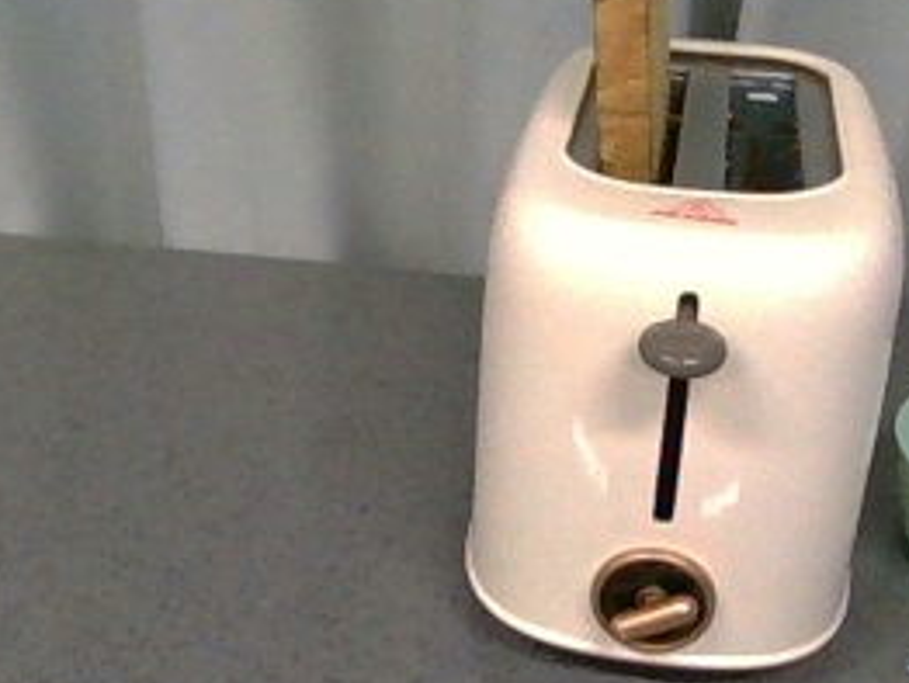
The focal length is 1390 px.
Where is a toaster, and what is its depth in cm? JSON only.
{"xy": [688, 327], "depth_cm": 37.6}
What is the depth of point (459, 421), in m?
0.62
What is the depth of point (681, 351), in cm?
37.1
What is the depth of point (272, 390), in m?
0.65
